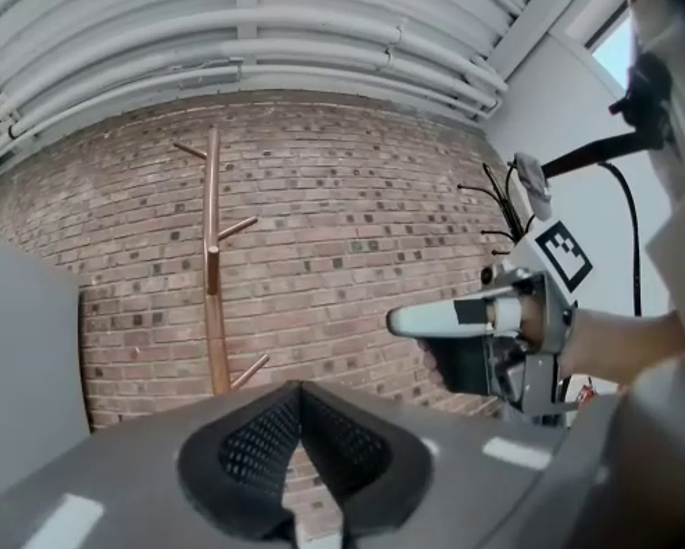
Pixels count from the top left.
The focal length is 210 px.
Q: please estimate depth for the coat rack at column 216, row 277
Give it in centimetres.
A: 28.8
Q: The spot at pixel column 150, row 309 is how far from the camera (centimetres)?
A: 51.0
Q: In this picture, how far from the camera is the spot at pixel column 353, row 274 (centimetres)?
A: 77.2
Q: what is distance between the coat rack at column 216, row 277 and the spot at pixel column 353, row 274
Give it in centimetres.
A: 53.9
